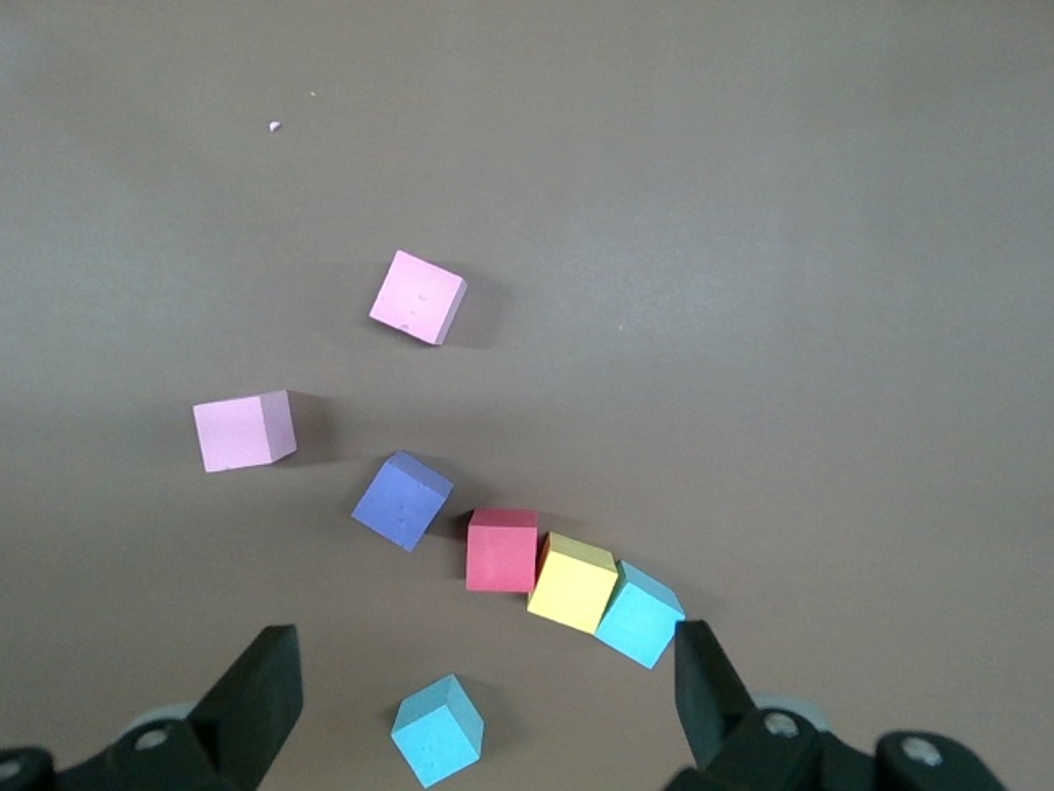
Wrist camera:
**To move the view from the pale pink matte foam cube at pixel column 242, row 432 over to the pink block at pixel column 419, row 297, should the camera pan right or left?**
right

**Using only one horizontal arrow key, which one, left or right, walks a crosshair from the pale pink matte foam cube at pixel column 242, row 432 onto the light-blue cube at pixel column 437, row 734?**
right

